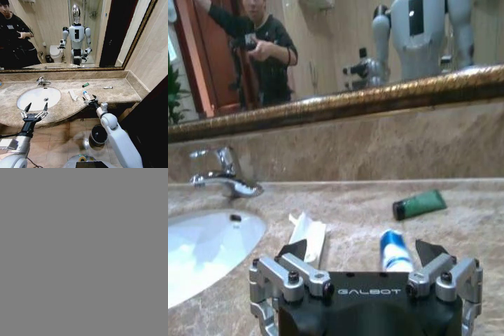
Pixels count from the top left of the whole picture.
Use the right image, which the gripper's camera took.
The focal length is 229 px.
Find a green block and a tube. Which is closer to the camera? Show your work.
Green block: pixel (419, 204), depth ≈ 42.3 cm
Tube: pixel (394, 251), depth ≈ 29.3 cm
Comparison: 29.3 < 42.3
Closer: tube
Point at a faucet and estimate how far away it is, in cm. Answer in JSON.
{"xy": [225, 176], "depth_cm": 62.7}
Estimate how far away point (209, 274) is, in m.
0.418
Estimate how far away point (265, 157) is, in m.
0.705
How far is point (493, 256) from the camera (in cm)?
31.1
